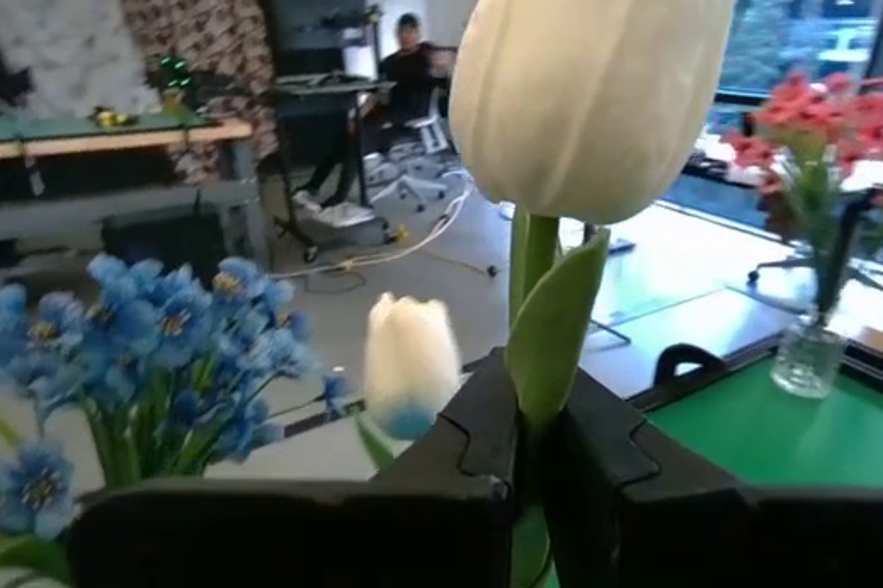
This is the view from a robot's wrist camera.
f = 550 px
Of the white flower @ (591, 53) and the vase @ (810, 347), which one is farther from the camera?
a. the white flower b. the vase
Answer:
b
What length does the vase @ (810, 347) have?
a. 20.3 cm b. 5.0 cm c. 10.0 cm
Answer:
c
